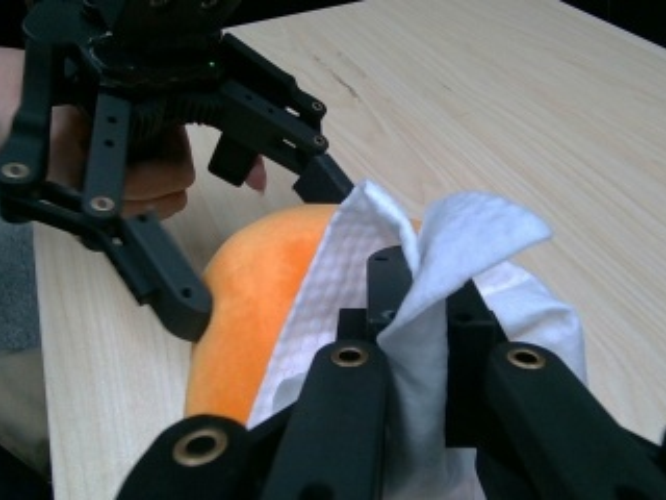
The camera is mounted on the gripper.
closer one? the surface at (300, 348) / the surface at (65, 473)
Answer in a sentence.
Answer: The surface at (300, 348) is nearer the lens.
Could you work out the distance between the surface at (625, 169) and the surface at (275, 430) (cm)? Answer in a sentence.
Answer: That's roughly 35 cm.
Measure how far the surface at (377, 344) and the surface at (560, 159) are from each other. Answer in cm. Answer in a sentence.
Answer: My estimate is 32 cm.
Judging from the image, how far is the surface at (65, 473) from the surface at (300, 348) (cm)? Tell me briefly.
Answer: Best guess: 16 cm.
